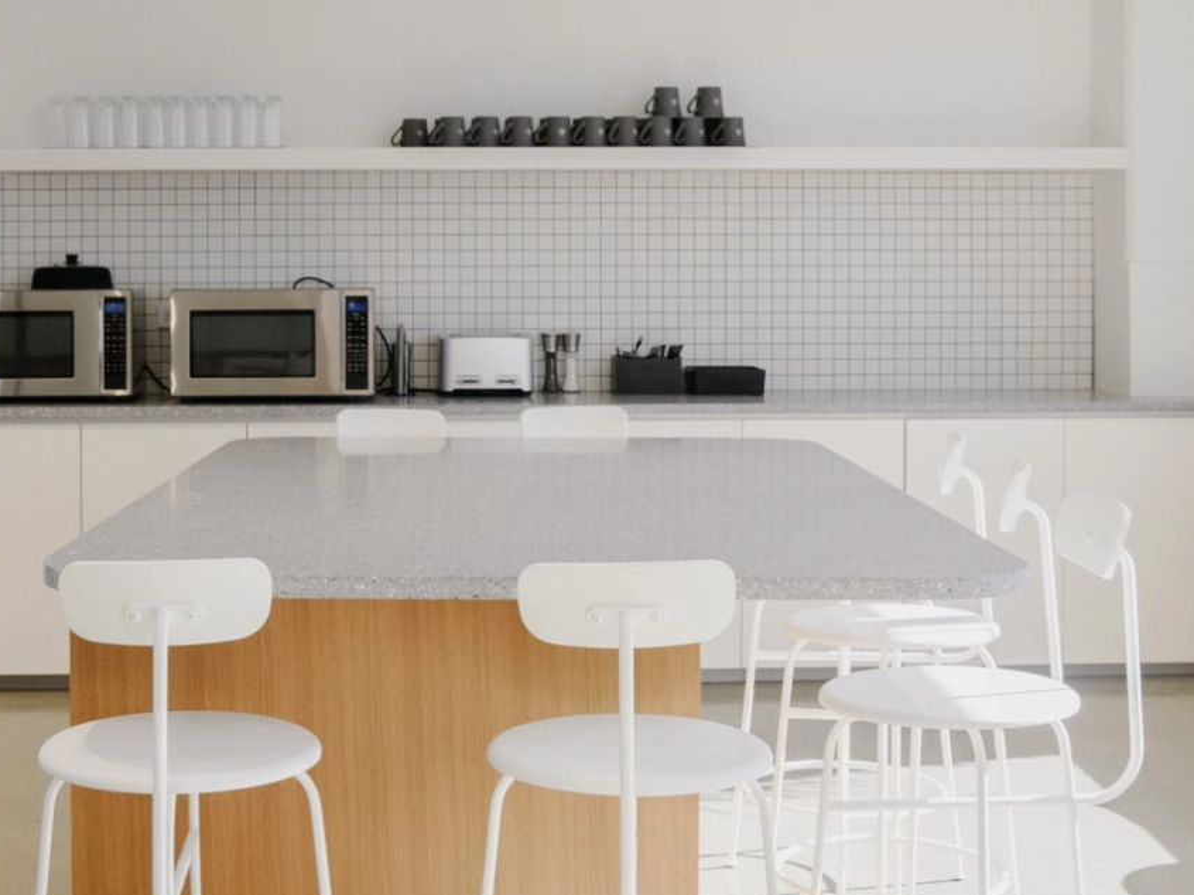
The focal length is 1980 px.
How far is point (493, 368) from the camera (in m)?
6.262
